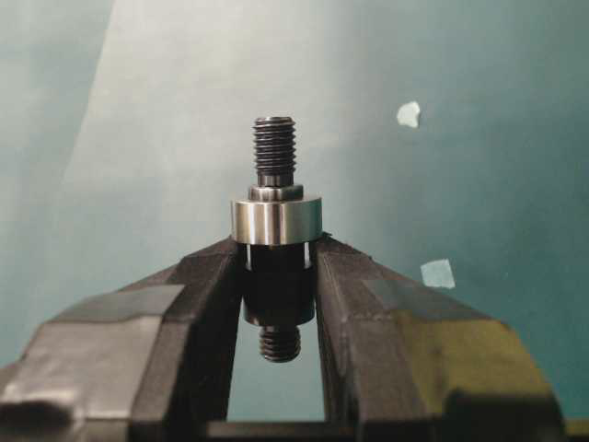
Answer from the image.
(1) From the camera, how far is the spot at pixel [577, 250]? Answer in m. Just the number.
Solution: 0.233
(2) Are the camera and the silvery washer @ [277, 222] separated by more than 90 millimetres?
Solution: Yes
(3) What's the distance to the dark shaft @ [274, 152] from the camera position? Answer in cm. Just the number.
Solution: 15.1
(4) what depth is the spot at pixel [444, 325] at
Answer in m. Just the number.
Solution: 0.073
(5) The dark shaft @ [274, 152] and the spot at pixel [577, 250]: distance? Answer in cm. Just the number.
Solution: 14.5
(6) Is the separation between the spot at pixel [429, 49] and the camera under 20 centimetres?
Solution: No
